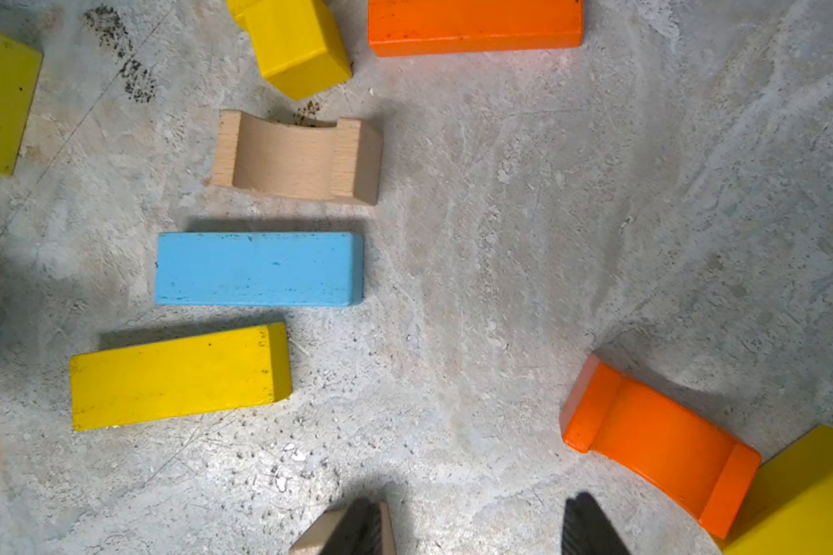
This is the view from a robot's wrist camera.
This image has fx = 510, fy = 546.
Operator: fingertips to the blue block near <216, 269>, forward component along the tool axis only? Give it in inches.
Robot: Approximately 5 inches.
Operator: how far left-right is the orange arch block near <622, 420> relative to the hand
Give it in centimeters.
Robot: From here, 6 centimeters to the right.
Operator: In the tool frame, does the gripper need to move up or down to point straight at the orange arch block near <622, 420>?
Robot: In the gripper's own frame, the vertical direction toward the orange arch block near <622, 420> is down.
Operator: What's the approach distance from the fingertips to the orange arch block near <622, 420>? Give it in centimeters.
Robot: 8 centimeters in the pointing direction.
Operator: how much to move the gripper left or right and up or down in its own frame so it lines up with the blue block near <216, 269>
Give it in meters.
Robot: To line the gripper up with the blue block near <216, 269> in its own frame, it should move 0.10 meters to the left and 0.02 meters down.
